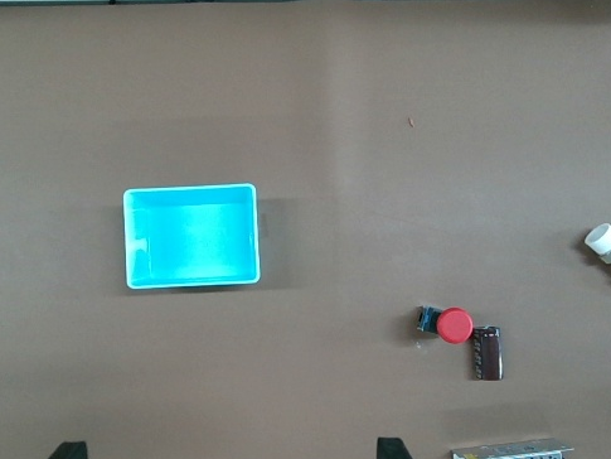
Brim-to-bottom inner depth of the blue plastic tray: 6.7cm
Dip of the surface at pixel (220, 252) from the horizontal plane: 1 deg
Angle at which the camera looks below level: 82 deg
